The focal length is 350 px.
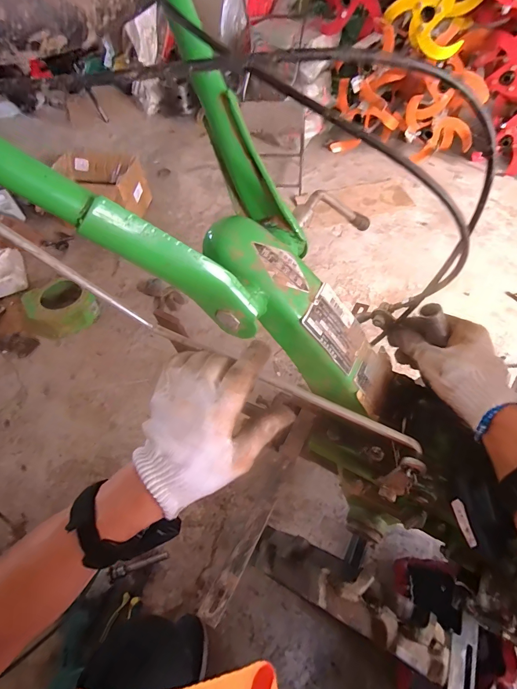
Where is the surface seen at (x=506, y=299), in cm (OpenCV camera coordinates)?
(86.9, -15.8, 123.0)

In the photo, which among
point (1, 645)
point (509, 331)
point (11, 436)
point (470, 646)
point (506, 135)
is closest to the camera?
point (1, 645)

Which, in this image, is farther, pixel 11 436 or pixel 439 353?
pixel 11 436

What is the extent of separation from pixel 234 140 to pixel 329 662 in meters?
0.948

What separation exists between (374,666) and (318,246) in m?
1.217

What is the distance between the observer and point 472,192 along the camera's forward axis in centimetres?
147.9

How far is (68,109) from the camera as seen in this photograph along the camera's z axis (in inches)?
67.05

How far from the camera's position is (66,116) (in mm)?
1730

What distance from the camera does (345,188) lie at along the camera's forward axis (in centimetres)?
158.3

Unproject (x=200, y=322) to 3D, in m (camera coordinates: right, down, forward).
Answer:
(-0.193, -0.072, 1.168)

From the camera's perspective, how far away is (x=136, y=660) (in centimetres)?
41.8

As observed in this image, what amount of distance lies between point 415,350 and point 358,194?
136.0 centimetres

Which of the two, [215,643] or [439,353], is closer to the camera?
[439,353]

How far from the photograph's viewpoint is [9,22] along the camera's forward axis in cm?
20.7

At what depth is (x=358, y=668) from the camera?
0.708m

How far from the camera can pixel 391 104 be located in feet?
5.364

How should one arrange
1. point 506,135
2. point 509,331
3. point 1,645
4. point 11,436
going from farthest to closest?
point 506,135, point 509,331, point 11,436, point 1,645

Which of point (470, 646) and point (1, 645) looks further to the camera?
point (470, 646)

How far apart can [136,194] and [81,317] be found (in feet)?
1.727

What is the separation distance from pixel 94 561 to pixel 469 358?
0.417 meters

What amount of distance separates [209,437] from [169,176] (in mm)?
1460

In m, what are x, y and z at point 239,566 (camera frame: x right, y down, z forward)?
(-0.025, 0.294, 0.465)

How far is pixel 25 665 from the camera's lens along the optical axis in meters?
0.706
